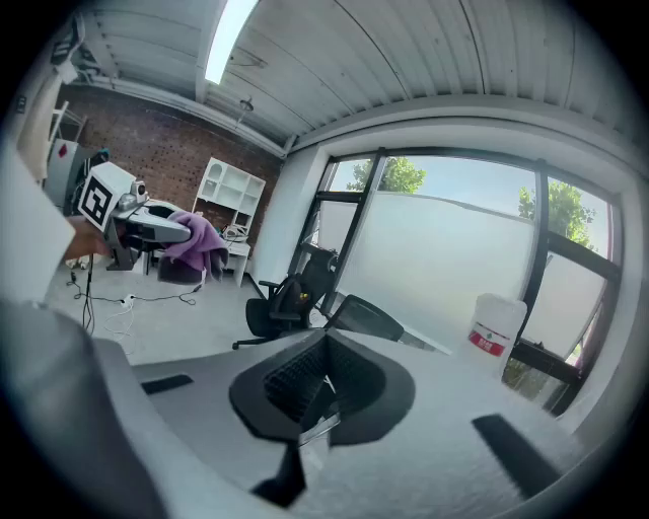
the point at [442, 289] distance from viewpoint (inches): 42.9
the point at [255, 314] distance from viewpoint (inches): 49.0
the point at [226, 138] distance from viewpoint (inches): 80.2
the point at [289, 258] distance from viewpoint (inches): 94.5
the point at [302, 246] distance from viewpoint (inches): 93.6
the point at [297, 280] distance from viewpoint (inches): 51.0
